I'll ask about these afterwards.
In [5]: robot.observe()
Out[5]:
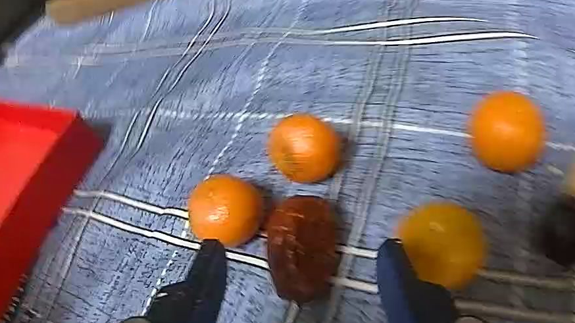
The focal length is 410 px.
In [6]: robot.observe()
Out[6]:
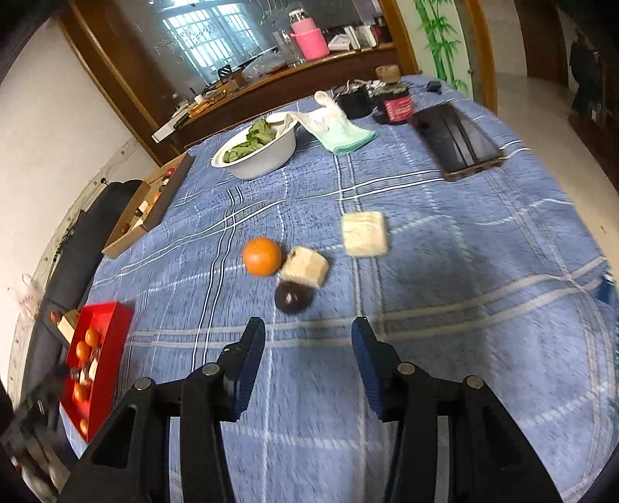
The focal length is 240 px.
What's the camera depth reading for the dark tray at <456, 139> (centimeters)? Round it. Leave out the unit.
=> 20
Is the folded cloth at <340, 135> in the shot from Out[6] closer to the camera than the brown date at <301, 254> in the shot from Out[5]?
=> No
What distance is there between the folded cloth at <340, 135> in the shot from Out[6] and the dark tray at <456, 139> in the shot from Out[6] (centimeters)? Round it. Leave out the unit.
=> 15
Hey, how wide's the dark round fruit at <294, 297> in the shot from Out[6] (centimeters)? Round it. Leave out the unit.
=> 3
